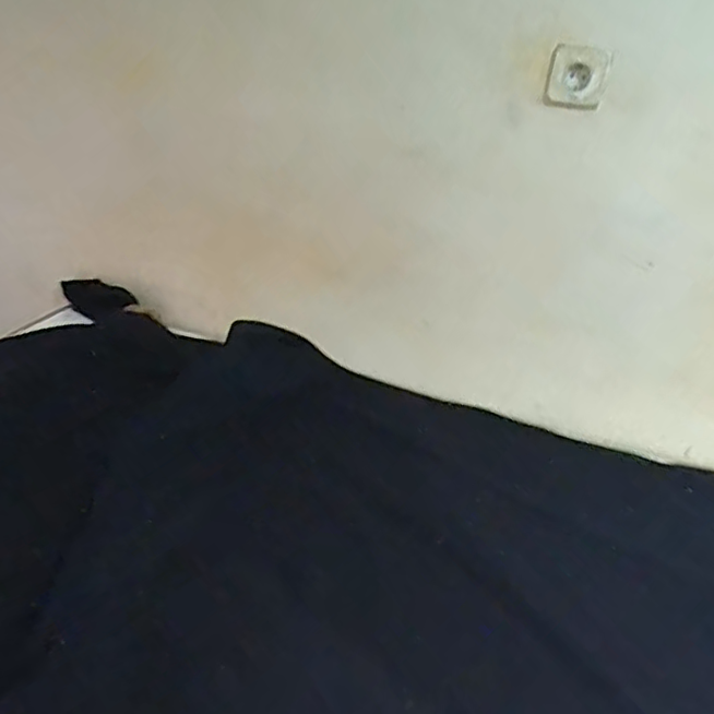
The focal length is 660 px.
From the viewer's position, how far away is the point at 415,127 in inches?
46.00

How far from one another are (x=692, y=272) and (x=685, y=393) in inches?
8.74

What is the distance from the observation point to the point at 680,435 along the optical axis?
1198mm

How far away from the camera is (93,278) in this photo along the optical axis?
58.57 inches

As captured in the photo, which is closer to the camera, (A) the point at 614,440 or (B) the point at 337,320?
(A) the point at 614,440

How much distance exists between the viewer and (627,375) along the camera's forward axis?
1183 millimetres

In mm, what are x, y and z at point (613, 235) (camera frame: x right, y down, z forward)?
(422, -201, 1093)

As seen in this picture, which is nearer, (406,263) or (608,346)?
(608,346)

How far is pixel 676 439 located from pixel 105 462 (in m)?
0.987

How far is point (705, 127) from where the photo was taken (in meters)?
0.972

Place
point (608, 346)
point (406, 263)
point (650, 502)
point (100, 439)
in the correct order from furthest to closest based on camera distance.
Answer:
point (406, 263) → point (608, 346) → point (100, 439) → point (650, 502)

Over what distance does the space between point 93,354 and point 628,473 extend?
0.929 meters

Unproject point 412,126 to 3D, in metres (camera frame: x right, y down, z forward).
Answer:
(0.098, -0.410, 1.178)

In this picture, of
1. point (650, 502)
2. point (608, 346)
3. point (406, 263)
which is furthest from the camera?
point (406, 263)

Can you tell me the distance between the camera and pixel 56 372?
119.5cm

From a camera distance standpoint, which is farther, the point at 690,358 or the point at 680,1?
the point at 690,358

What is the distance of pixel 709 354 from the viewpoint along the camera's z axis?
3.705 ft

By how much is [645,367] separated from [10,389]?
1.144 metres

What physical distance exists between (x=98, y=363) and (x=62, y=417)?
134 millimetres

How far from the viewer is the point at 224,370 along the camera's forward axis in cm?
112.1

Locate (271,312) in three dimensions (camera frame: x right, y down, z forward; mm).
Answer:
(-226, -117, 1749)

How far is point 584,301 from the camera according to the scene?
3.810ft

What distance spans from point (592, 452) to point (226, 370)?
0.599 metres
